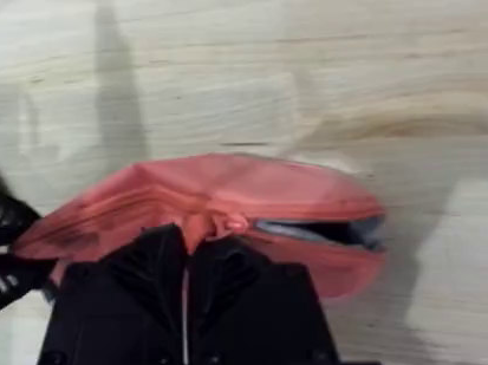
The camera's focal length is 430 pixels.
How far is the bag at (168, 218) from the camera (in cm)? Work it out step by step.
Physical span ≈ 18.1 cm
Endpoints: (56, 211), (374, 232)
Span in pixels = sqrt((374 - 56)^2 + (232 - 211)^2) = 319 px
Distance = focal length * physical span / span in pixels = 430 * 18.1 / 319 = 24.4 cm
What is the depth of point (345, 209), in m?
0.23
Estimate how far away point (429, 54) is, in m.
0.25
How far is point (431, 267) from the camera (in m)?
0.26
